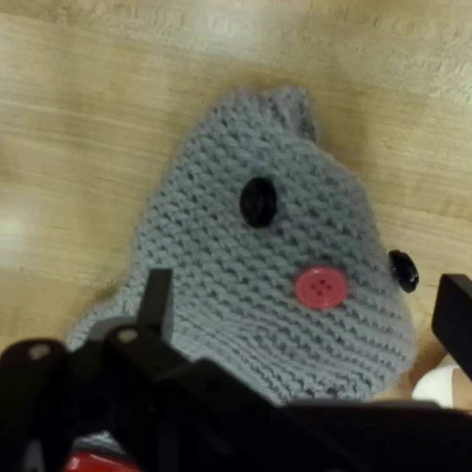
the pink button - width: 19 millimetres
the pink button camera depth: 175 millimetres
